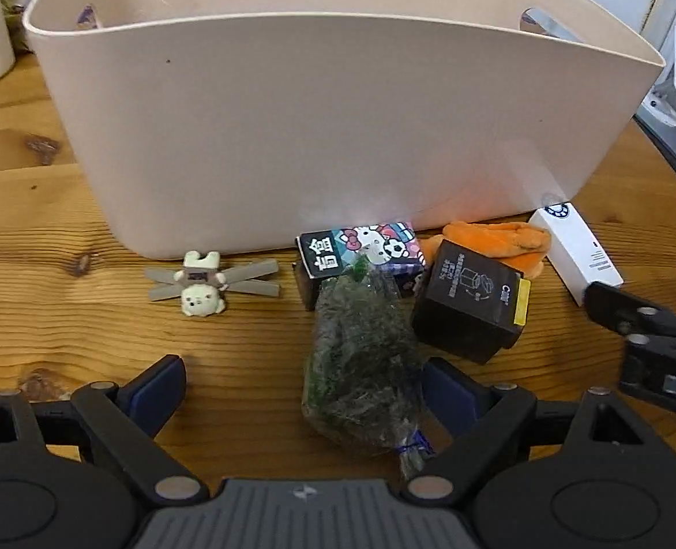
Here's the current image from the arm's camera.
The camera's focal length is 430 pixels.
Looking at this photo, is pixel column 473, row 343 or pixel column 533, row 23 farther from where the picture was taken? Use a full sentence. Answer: In this photo, of pixel column 473, row 343 and pixel column 533, row 23, the more distant one is pixel column 533, row 23.
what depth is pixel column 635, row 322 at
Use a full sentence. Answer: The distance from the camera to pixel column 635, row 322 is 147mm.
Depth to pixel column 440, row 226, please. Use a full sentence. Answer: The distance between the lens and pixel column 440, row 226 is 207mm.
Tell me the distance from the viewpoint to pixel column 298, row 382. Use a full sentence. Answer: Along the camera's viewing axis, pixel column 298, row 382 is 165mm out.
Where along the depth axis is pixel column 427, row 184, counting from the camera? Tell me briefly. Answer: The camera is separated from pixel column 427, row 184 by 171mm.
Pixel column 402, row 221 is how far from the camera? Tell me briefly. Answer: Pixel column 402, row 221 appears at a camera distance of 190mm.
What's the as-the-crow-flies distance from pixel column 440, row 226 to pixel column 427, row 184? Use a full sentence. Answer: The real-world distance between pixel column 440, row 226 and pixel column 427, row 184 is approximately 41mm.
